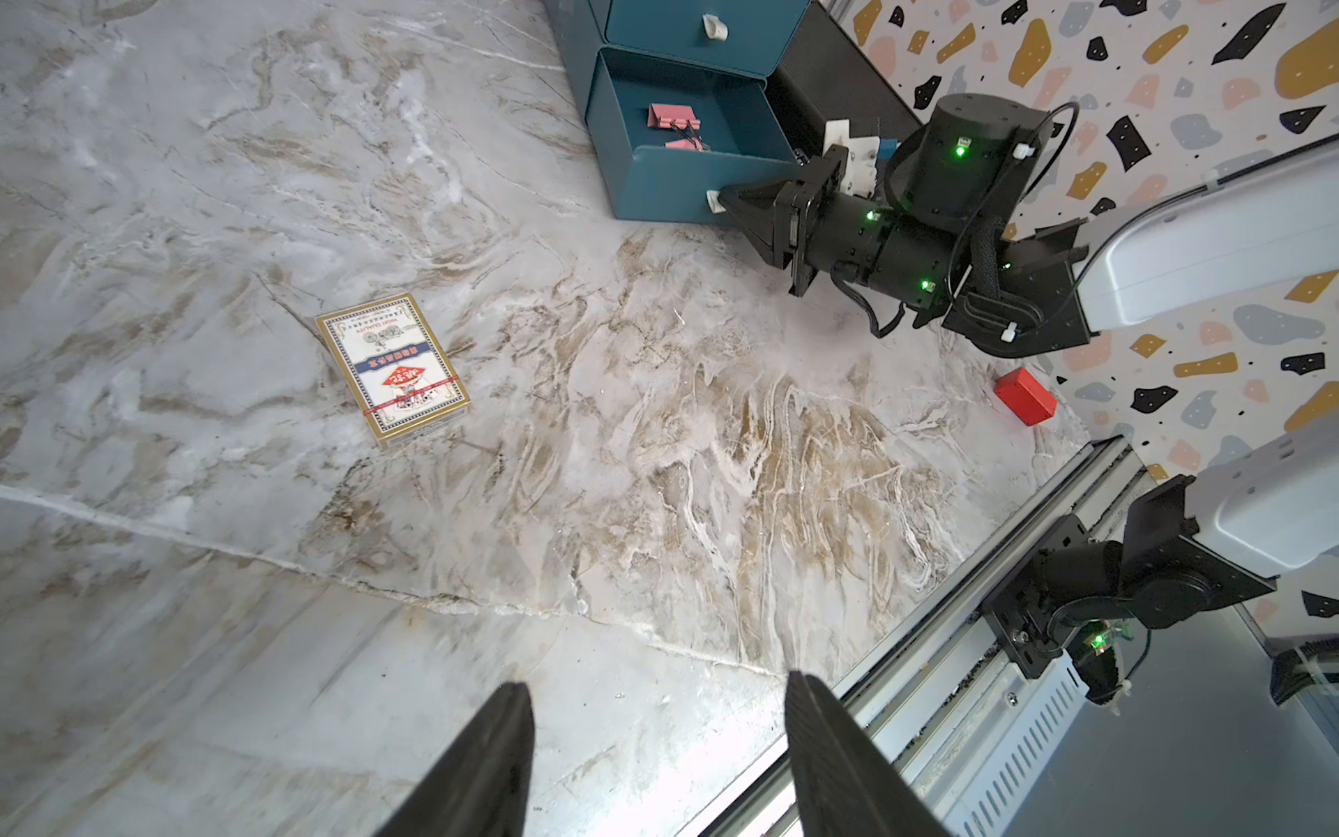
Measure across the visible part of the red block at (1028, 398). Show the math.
True size ≈ 6.5 cm
Edges: (1006, 375), (1047, 418)
Size in pixels = sqrt((1047 - 1006)^2 + (418 - 375)^2) = 59 px
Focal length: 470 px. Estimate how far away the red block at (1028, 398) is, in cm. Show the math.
Depth = focal length * true size / size in pixels = 470 * 6.5 / 59 = 51.8 cm
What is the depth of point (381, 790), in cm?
23.8
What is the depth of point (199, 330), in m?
0.282
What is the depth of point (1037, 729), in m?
0.399
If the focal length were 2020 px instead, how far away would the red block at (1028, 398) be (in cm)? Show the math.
Depth = focal length * true size / size in pixels = 2020 * 6.5 / 59 = 222.5 cm
